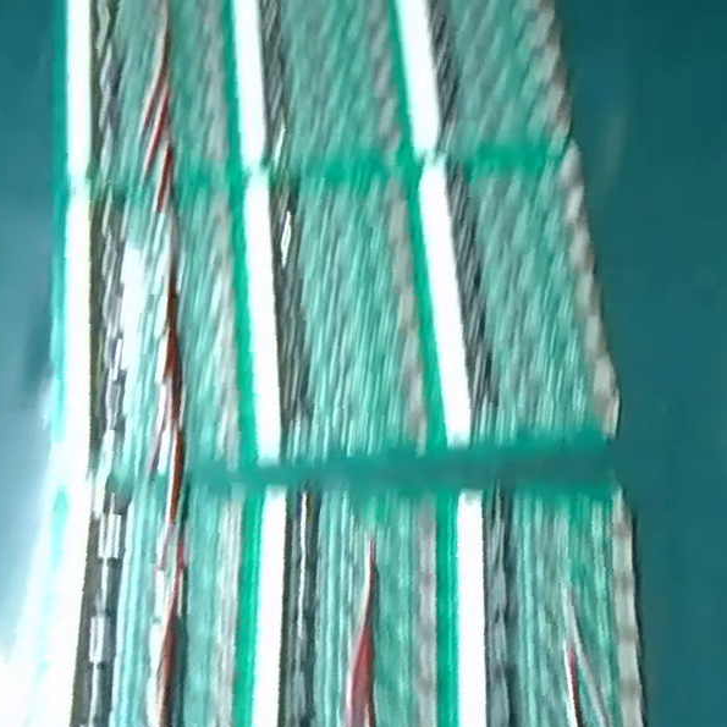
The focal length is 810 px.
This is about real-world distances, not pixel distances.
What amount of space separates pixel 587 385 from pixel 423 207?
8.5 cm

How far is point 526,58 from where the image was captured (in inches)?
12.13

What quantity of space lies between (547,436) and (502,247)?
6.9 centimetres

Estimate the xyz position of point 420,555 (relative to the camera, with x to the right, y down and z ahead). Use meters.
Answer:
(0.019, 0.062, 0.262)

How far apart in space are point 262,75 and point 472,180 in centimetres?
8.8

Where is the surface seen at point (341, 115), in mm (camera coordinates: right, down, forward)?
(-8, -93, 302)

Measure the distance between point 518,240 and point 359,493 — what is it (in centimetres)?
10.6

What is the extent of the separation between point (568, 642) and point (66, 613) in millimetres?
160

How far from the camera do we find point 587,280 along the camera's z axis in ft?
0.930

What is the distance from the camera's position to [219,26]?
311 millimetres

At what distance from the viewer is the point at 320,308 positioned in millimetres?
282

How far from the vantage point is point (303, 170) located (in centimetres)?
29.6

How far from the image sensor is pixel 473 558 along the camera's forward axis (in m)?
0.257

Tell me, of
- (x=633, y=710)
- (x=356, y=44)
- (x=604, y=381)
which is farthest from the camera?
(x=356, y=44)

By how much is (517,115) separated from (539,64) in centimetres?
2.4

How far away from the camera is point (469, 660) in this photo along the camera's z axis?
0.252 m

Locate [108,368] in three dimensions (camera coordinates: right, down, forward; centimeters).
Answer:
(-8.8, 0.2, 27.8)

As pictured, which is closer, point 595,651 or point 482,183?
point 595,651

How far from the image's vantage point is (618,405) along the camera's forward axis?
274mm

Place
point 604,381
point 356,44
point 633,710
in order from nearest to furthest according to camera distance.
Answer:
1. point 633,710
2. point 604,381
3. point 356,44

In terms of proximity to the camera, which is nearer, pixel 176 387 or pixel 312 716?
pixel 312 716

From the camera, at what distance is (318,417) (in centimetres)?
27.3
